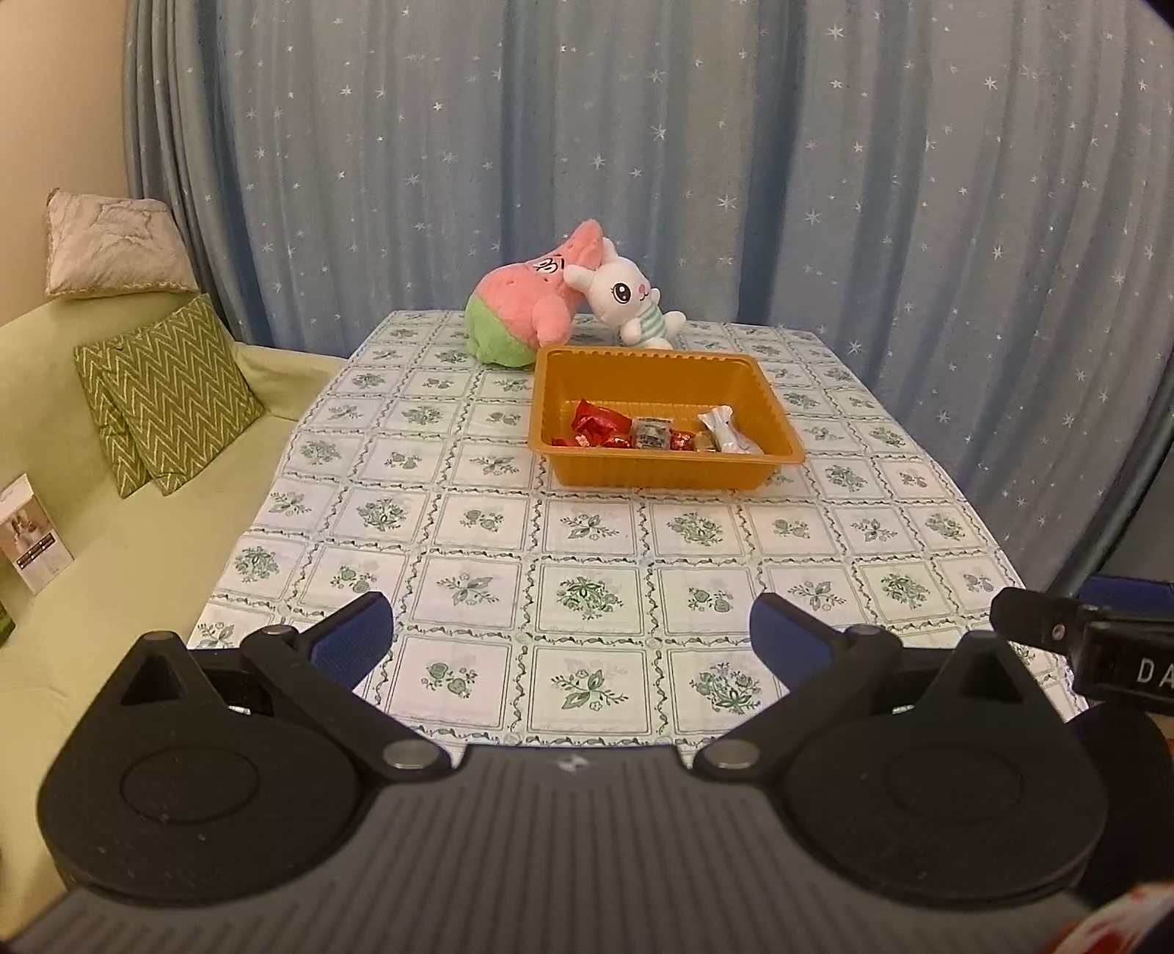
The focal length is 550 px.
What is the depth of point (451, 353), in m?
0.801
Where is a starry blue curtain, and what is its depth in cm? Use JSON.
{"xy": [661, 146], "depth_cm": 88.0}
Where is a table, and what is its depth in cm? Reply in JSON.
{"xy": [587, 588], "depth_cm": 45.3}
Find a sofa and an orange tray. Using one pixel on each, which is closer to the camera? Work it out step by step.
Sofa: pixel (108, 514), depth ≈ 91.4 cm
Orange tray: pixel (663, 470), depth ≈ 53.5 cm
Comparison: 53.5 < 91.4
Closer: orange tray
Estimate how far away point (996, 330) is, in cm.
81.7
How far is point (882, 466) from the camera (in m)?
0.608
